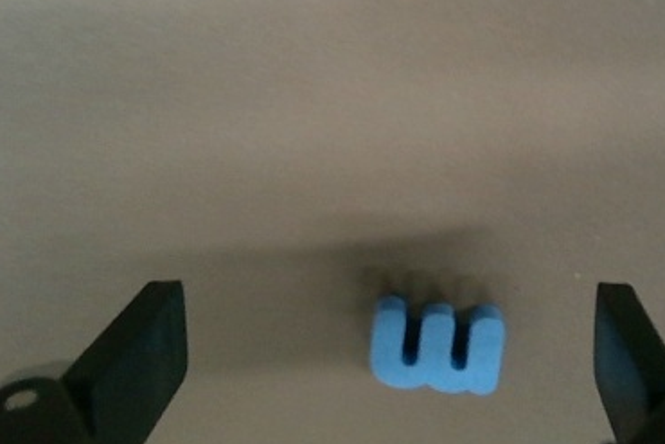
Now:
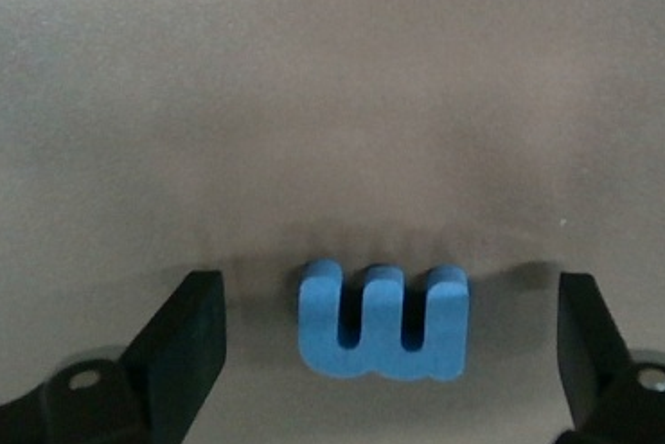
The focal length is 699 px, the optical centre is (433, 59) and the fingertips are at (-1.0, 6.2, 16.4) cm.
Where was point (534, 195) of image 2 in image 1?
[557, 253]
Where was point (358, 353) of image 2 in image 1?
[416, 369]
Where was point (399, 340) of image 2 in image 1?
[449, 361]
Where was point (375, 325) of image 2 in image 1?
[431, 348]
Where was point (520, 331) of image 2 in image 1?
[539, 360]
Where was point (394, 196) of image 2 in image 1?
[450, 250]
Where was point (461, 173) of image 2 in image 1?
[502, 234]
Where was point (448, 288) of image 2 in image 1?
[489, 323]
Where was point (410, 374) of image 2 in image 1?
[455, 388]
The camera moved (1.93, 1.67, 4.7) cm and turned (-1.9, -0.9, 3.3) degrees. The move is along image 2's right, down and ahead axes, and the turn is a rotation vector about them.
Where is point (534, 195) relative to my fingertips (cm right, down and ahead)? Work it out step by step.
Match in image 1: (557, 253)
Lens distortion: small
With the camera's turn undone = (557, 253) rotated by (1.9, 0.9, -3.3) degrees = (578, 221)
Disparity in x = 578 - 534 = 44 px
Pixels from centre = 578 - 433 = 145 px
Depth = (focal length · move right - pixels from centre · move ahead) / disparity = (699 · 1.93 - 145 · 4.7) / 44 = (1349.07 - 681.5) / 44 = 667.57 / 44 = 15.2 cm
Right of the camera = (x - centre x) · depth / focal length = (534 - 433) · 15.2 / 699 = 2.2 cm
Down from the camera = (y - centre y) · depth / focal length = (195 - 59) · 15.2 / 699 = 3.0 cm
From the fingertips = (right, down, depth) - fingertips = (2.2, 3.0, 15.2) - (-1.0, 6.2, 16.4) = (3.2, -3.2, -1.2) cm
Between the fingers? no
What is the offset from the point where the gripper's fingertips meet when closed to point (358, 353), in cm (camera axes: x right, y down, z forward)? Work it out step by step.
Match in image 1: (416, 369)
Lens distortion: small
With the camera's turn undone = (416, 369) rotated by (1.9, 0.9, -3.3) degrees = (444, 342)
Disparity in x = 444 - 358 = 86 px
Pixels from centre = 444 - 433 = 11 px
Depth = (focal length · move right - pixels from centre · move ahead) / disparity = (699 · 1.93 - 11 · 4.7) / 86 = (1349.07 - 51.7) / 86 = 1297.37 / 86 = 15.1 cm
Right of the camera = (x - centre x) · depth / focal length = (358 - 433) · 15.1 / 699 = -1.6 cm
Down from the camera = (y - centre y) · depth / focal length = (353 - 59) · 15.1 / 699 = 6.4 cm
From the fingertips = (right, down, depth) - fingertips = (-1.6, 6.4, 15.1) - (-1.0, 6.2, 16.4) = (-0.6, 0.2, -1.3) cm
Between the fingers? yes
